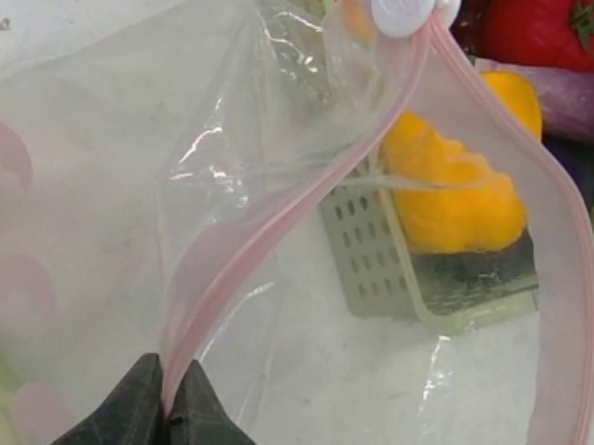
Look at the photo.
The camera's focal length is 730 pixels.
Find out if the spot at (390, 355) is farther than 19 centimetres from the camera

yep

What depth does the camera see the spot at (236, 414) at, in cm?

Around 38.9 centimetres.

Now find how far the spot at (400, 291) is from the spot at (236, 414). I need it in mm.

~113 millimetres

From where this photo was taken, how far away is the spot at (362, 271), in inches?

It's 15.6 inches away.

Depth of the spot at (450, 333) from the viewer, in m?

I'd estimate 0.352 metres.

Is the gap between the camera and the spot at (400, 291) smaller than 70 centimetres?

yep

